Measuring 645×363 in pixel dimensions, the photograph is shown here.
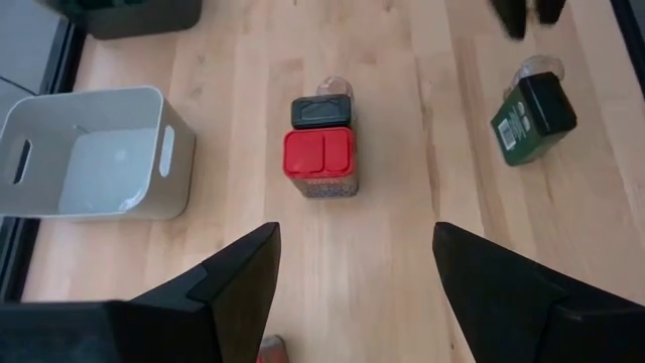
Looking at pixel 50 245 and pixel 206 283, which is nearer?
pixel 206 283

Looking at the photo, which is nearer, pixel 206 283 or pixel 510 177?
pixel 206 283

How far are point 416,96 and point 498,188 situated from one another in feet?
0.455

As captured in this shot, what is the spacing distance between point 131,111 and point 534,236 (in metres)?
0.471

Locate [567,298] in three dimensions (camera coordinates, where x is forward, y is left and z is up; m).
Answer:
(0.059, -0.044, -0.021)

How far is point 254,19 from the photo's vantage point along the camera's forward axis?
0.460m

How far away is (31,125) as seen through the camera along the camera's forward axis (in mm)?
384

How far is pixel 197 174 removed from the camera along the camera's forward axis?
400 millimetres

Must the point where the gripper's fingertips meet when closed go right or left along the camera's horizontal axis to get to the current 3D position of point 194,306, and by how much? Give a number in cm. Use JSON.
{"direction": "left", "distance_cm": 3.3}

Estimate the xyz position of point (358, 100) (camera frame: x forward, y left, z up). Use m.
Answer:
(0.397, -0.040, 0.103)

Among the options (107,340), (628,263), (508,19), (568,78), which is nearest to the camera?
(107,340)

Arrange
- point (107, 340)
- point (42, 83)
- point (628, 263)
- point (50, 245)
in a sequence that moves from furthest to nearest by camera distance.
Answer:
point (42, 83) > point (50, 245) > point (628, 263) > point (107, 340)

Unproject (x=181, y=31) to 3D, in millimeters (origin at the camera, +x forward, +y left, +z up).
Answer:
(474, 210, 224)

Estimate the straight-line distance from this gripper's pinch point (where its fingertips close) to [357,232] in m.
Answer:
0.244

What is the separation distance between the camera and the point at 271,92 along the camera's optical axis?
41.9cm

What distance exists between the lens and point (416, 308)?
319mm

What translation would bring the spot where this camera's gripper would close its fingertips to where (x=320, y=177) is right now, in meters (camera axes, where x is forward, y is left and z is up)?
(0.189, 0.014, 0.025)

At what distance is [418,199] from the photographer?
35.1 centimetres

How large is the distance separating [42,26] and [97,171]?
0.289m

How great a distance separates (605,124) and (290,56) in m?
0.371

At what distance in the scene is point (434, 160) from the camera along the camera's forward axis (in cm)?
36.1

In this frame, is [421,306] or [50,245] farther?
[50,245]

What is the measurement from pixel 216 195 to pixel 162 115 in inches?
4.16

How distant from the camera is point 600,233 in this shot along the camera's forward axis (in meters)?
0.314

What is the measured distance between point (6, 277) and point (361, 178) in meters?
0.430

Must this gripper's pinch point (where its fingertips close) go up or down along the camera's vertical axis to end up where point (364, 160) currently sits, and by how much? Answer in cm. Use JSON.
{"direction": "up", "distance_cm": 4.6}

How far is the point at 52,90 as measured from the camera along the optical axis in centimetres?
45.4
